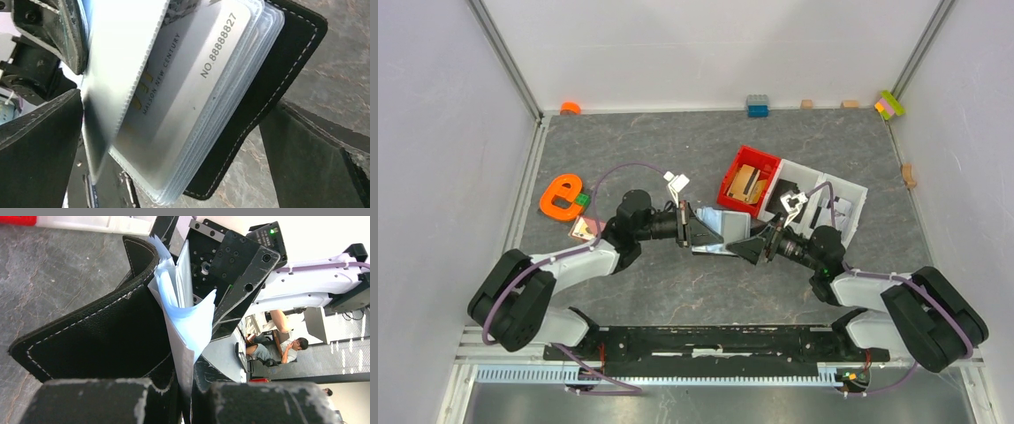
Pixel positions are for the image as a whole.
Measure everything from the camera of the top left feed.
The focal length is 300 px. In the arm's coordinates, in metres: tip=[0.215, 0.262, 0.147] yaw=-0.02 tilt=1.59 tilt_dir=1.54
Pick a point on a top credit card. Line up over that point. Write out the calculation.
Top credit card: pixel (193, 82)
Where the gripper would land: (296, 171)
Offset right in the picture ≈ 0.034 m (as if seen from straight overhead; perspective puts the point's pixel left of the landing spot)
Offset up in the picture ≈ -0.022 m (as if seen from straight overhead; perspective puts the point's pixel above the landing spot)
Picture right, in the arm's axes = (cos(yaw), sin(yaw)) = (cos(-0.02), sin(-0.02)) = (1.000, -0.020)
Picture up, in the arm's axes = (-sin(yaw), cos(yaw)) = (0.020, 1.000)
Move = offset right × picture right + offset up × picture up = 0.034 × (1.000, -0.020) + (-0.022) × (0.020, 1.000) = (0.034, -0.023) m
New position = tip + move = (0.215, 0.262) + (0.034, -0.023) = (0.249, 0.239) m
Length of the move = √(0.034² + (-0.023)²) = 0.041 m
Lined up to begin with (within 0.02 m)? 0.041 ≥ 0.02, so no
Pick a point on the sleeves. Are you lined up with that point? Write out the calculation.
Sleeves: pixel (268, 15)
Where the gripper would land: (296, 171)
Offset right in the picture ≈ 0.066 m (as if seen from straight overhead; perspective puts the point's pixel left of the landing spot)
Offset up in the picture ≈ -0.015 m (as if seen from straight overhead; perspective puts the point's pixel above the landing spot)
Picture right, in the arm's axes = (cos(yaw), sin(yaw)) = (cos(-0.02), sin(-0.02)) = (1.000, -0.020)
Picture up, in the arm's axes = (-sin(yaw), cos(yaw)) = (0.020, 1.000)
Move = offset right × picture right + offset up × picture up = 0.066 × (1.000, -0.020) + (-0.015) × (0.020, 1.000) = (0.066, -0.016) m
New position = tip + move = (0.215, 0.262) + (0.066, -0.016) = (0.281, 0.246) m
Length of the move = √(0.066² + (-0.016)²) = 0.068 m
Lined up (within 0.02 m)? 0.068 ≥ 0.02, so no
